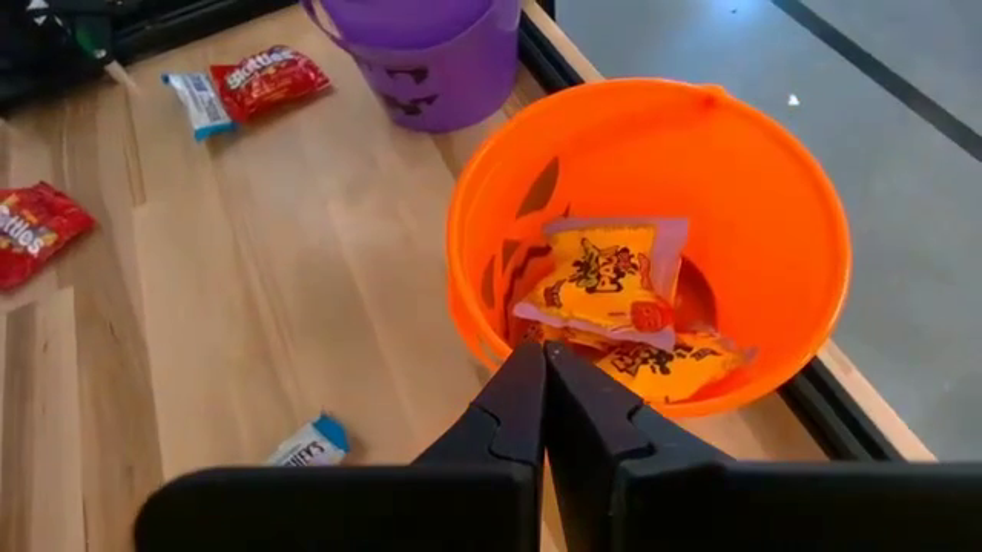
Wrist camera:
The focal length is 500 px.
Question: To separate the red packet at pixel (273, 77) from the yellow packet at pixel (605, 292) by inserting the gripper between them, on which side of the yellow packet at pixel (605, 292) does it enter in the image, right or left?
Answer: Left

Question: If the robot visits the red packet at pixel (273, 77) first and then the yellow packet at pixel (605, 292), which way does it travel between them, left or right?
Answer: Right

